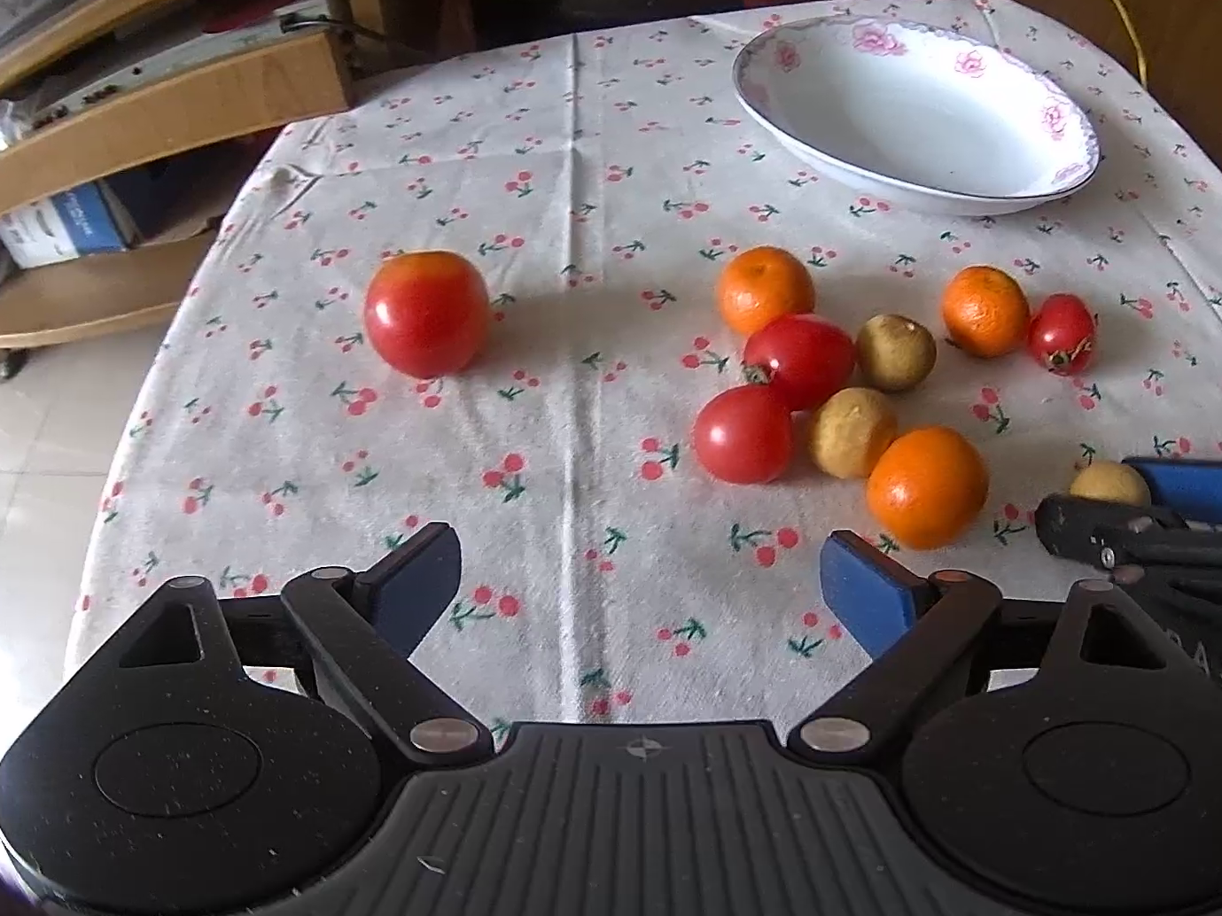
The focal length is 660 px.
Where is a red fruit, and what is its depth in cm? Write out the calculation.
Location: (425, 302)
Opposite edges: (416, 253), (437, 375)
Size in pixels = √((437 - 416)² + (375 - 253)²) = 124 px
Physical size ≈ 4.1 cm
Distance from the camera = focal length · physical size / size in pixels = 660 · 4.1 / 124 = 21.8 cm
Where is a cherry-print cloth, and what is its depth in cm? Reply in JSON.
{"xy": [603, 170], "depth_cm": 29.9}
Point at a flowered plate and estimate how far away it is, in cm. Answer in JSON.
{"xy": [928, 118], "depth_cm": 31.0}
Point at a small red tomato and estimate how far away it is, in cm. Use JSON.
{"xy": [805, 358], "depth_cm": 19.3}
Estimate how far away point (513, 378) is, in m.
0.22
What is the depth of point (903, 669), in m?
0.07
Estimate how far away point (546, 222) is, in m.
0.28
